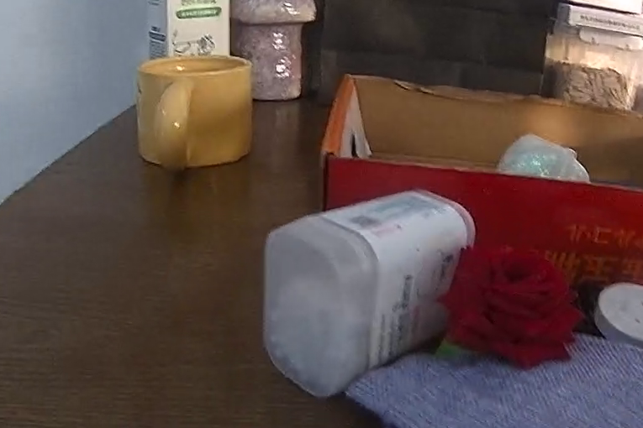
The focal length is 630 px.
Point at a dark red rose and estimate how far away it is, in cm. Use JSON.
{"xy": [508, 302], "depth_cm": 22.9}
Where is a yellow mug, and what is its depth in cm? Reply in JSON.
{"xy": [194, 105], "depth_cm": 44.3}
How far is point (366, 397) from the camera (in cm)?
22.5
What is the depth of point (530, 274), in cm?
23.9
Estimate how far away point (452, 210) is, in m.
0.26
